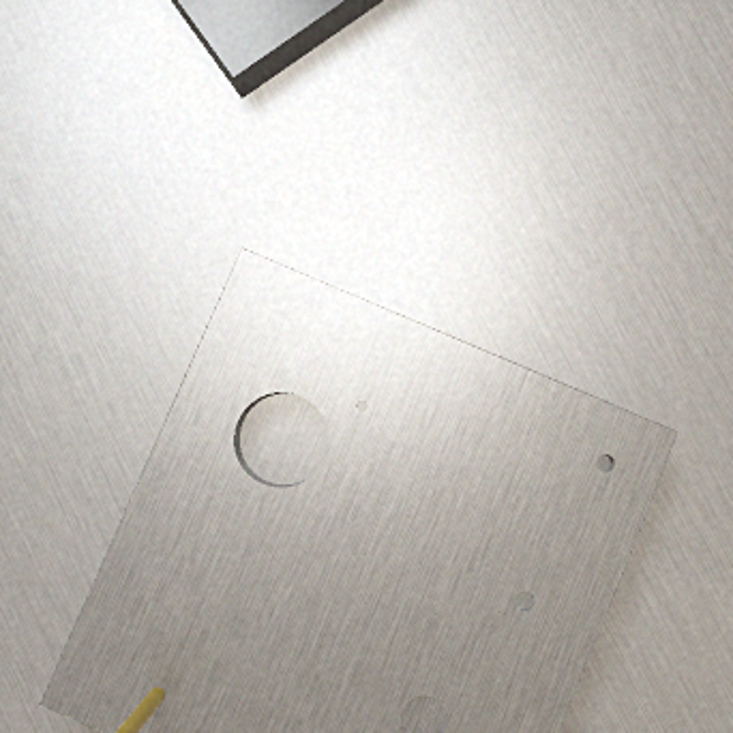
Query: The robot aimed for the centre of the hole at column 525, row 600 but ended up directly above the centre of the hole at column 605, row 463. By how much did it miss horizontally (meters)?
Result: 0.06
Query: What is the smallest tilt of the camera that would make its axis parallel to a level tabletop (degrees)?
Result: 87
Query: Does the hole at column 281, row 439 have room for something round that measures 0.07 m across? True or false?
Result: false
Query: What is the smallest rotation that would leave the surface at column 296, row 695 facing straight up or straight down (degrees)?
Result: 0
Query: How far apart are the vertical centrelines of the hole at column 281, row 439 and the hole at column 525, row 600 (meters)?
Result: 0.10
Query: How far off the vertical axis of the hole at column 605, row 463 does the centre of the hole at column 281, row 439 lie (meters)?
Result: 0.12
